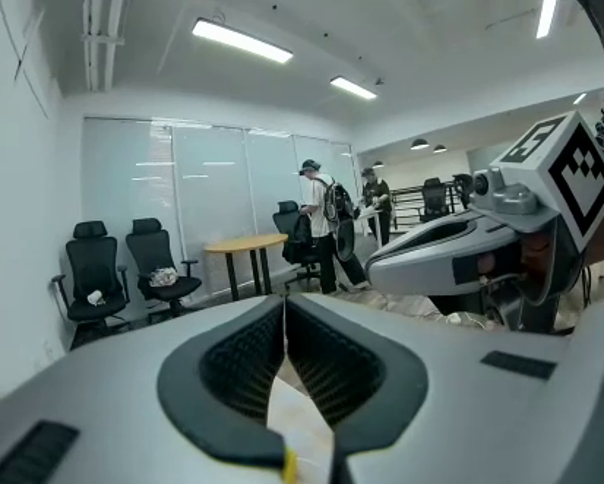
more remote of the spot at pixel x=142, y=40 and the spot at pixel x=364, y=242 - the spot at pixel x=364, y=242
camera-nearest of the spot at pixel x=315, y=212 and the spot at pixel x=421, y=148 - the spot at pixel x=315, y=212
the spot at pixel x=445, y=113 camera depth - 12 ft
